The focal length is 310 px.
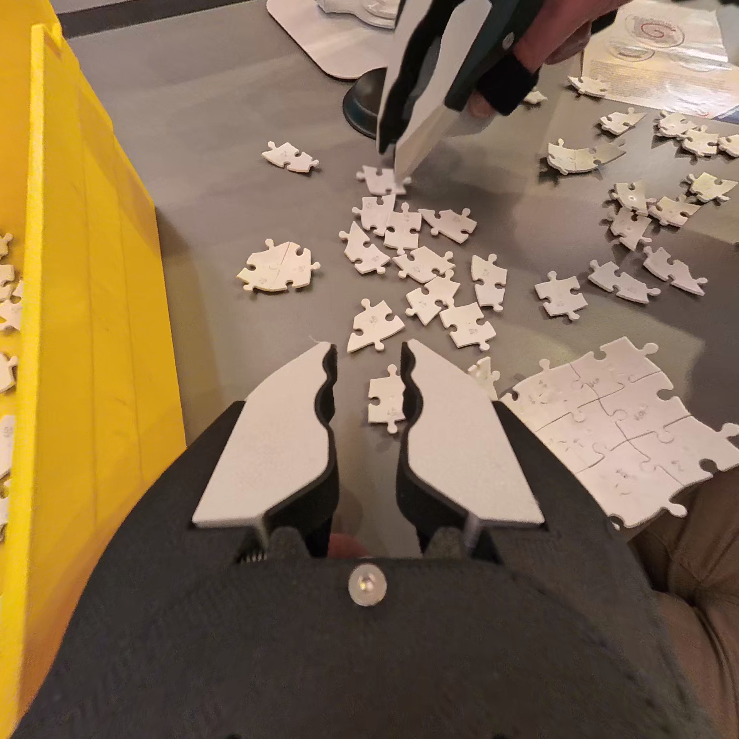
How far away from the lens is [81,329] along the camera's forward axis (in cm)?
10.1

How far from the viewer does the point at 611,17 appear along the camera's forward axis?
0.656ft

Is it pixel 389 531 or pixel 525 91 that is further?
pixel 525 91

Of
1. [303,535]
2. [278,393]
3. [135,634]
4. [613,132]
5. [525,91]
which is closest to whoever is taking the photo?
[135,634]

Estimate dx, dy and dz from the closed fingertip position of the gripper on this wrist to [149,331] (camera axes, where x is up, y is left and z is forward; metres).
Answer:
(0.009, 0.111, 0.014)

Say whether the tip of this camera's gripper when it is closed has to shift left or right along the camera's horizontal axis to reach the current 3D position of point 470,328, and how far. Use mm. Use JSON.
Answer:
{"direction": "right", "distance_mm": 64}

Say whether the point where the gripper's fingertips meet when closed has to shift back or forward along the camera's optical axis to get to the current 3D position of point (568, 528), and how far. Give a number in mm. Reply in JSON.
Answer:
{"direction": "back", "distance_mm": 82}

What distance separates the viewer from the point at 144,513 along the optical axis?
63mm

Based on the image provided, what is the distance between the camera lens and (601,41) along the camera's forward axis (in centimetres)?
32.6

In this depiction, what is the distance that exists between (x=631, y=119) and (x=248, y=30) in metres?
0.38

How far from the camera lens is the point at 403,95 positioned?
0.21m

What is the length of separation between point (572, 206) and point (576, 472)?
20.3 centimetres

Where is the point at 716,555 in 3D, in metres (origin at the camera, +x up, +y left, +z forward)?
(-0.137, -0.254, 0.228)

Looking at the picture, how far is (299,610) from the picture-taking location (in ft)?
0.15

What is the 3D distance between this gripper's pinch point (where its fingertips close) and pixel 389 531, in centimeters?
9.3

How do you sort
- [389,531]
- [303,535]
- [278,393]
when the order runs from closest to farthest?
[303,535]
[278,393]
[389,531]

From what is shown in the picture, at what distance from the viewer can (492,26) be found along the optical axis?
0.15 m

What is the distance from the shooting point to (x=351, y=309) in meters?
0.20

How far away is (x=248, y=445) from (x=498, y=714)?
0.07 metres

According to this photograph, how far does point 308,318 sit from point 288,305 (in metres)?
0.02

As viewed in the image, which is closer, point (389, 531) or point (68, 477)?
point (68, 477)

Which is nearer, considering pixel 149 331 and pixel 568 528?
pixel 568 528

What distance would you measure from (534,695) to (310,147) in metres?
0.32

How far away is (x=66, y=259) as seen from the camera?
0.10 meters

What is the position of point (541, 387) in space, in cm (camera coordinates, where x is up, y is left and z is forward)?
(-1.0, -10.0, 18.1)

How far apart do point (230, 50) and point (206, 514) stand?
423 millimetres

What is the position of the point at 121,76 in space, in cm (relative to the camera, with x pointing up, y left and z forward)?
(26.2, 22.2, 27.8)
